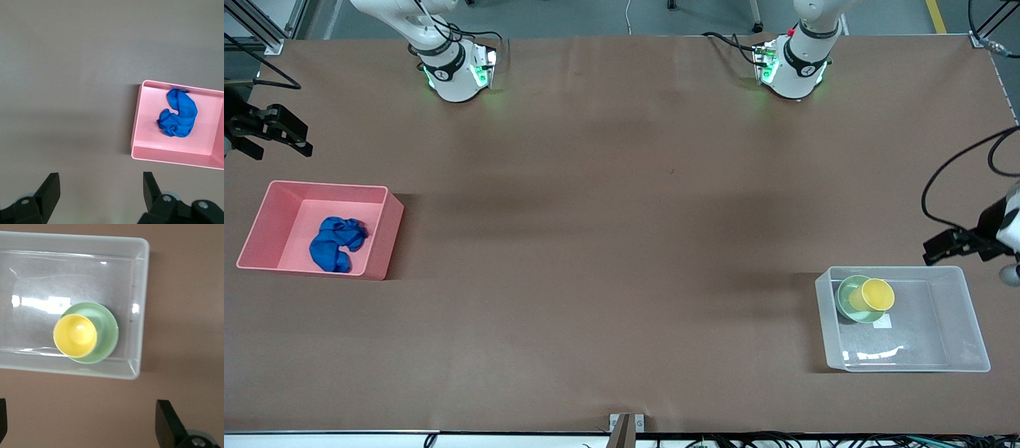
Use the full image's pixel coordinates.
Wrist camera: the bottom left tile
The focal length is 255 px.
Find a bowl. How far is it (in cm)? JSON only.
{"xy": [107, 336], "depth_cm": 48.0}
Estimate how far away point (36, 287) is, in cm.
53.7
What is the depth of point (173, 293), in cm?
52.4
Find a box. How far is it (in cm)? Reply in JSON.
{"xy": [16, 283], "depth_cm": 53.9}
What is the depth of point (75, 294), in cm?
53.4
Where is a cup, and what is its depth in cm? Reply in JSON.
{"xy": [75, 335], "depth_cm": 44.8}
